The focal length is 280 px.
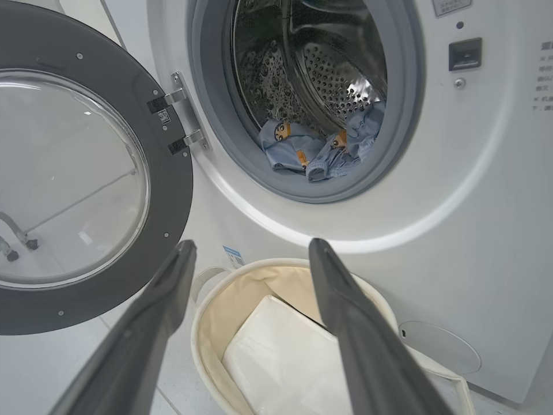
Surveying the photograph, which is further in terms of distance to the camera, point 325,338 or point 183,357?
point 183,357

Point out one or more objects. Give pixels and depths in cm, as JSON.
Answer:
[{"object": "steel drum", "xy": [335, 69], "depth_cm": 63.6}, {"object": "washing machine door", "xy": [162, 190], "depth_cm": 48.6}, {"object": "clothes", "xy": [312, 152], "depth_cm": 49.7}, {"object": "grey seal", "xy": [401, 116], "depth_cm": 29.2}]

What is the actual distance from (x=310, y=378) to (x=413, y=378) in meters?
0.464

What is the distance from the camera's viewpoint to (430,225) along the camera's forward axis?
1.064 ft

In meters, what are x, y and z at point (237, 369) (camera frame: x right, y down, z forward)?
(-0.065, 0.266, 0.462)

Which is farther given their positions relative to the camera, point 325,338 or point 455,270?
point 325,338

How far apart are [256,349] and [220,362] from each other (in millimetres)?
68

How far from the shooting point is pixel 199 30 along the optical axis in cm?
38.6

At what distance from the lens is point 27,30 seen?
1.058 feet

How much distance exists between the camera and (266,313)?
1.735 ft

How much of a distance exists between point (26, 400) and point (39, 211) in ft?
1.915

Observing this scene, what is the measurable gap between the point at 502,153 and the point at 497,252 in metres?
0.107

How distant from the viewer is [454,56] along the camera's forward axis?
0.239m

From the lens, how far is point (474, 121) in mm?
255

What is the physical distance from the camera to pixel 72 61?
36.0 cm

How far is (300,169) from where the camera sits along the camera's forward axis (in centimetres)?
50.1

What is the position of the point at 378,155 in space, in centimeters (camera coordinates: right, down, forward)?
(11.4, -5.9, 33.2)

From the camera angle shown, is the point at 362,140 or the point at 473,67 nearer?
the point at 473,67
